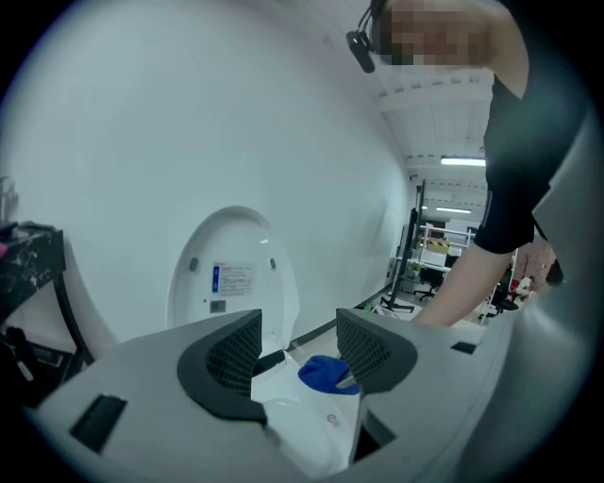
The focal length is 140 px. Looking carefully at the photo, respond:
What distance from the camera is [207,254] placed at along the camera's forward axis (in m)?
0.375

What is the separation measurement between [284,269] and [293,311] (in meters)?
0.178

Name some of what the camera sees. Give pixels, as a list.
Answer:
- cloth [324, 374]

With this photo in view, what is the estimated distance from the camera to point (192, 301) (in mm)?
336

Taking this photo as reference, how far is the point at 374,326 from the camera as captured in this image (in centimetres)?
7.5

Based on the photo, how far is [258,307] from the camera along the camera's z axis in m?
0.491

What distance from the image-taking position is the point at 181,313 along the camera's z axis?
1.006ft

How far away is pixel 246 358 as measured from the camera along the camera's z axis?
0.084 m

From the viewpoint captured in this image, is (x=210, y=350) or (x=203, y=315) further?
(x=203, y=315)

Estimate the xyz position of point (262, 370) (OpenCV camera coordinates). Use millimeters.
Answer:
(-141, 469, 398)

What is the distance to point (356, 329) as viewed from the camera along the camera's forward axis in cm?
8.6

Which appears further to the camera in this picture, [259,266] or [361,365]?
[259,266]

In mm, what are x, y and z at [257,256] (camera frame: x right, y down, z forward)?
(-160, 56, 493)

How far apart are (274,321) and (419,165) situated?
3834 millimetres

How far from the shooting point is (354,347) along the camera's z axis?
0.087 meters

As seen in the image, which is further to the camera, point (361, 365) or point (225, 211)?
point (225, 211)

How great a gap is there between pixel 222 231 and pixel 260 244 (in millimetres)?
143

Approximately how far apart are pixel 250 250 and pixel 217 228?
13.2cm
